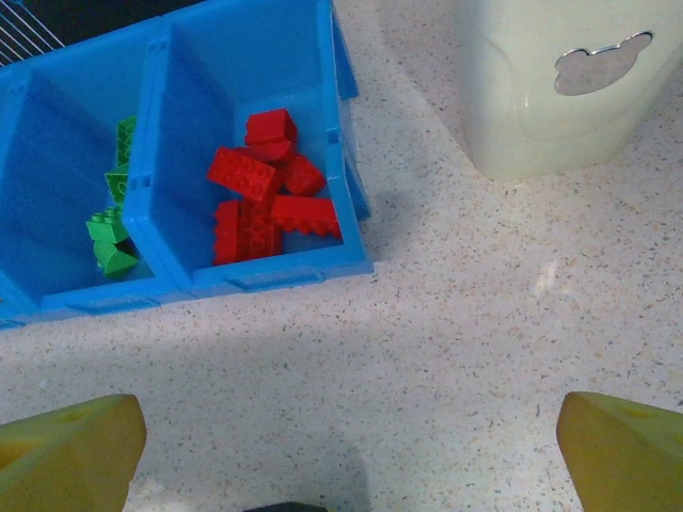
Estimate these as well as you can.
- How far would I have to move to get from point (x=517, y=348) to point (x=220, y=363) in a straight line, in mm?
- 241 millimeters.
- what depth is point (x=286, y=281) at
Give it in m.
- 0.332 meters.
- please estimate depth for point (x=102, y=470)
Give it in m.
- 0.080 meters.
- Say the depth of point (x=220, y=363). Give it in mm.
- 361 millimeters.
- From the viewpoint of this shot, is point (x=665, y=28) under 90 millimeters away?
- No.
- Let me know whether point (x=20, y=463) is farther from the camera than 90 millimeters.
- No.
